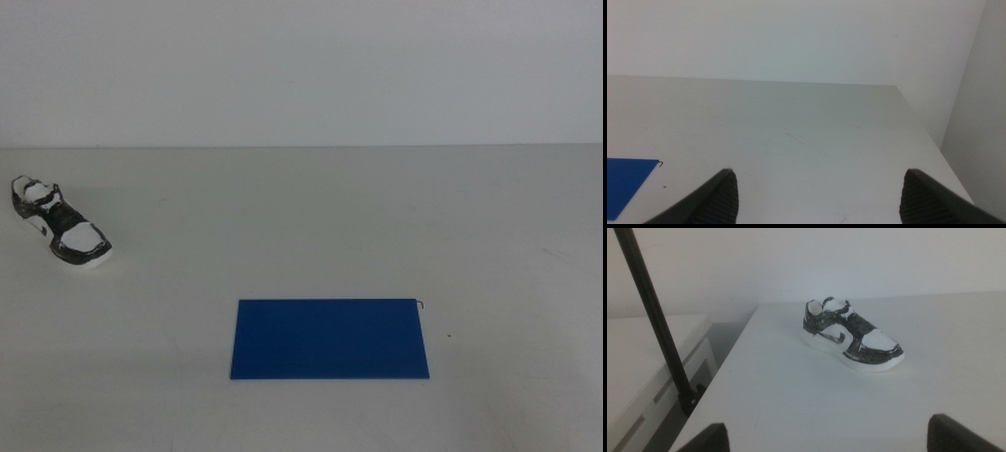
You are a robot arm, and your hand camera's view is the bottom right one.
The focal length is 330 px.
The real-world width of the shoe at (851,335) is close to 2.5 inches.
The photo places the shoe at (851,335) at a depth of 16.7 inches.
